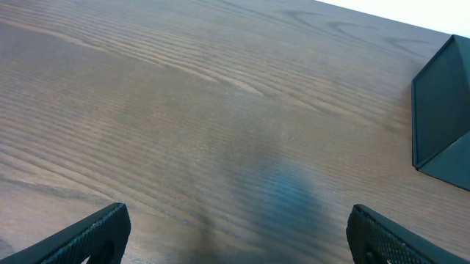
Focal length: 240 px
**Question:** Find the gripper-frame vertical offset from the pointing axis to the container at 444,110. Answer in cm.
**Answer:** You'd move 2.0 centimetres down.

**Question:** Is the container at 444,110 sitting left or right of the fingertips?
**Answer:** The container at 444,110? right.

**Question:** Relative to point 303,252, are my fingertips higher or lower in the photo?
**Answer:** The fingertips are higher in the photo.

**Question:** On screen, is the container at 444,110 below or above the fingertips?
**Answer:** In the shot, the container at 444,110 is above the fingertips.

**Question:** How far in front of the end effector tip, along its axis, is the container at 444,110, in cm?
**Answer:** 17.3 centimetres in the pointing direction.

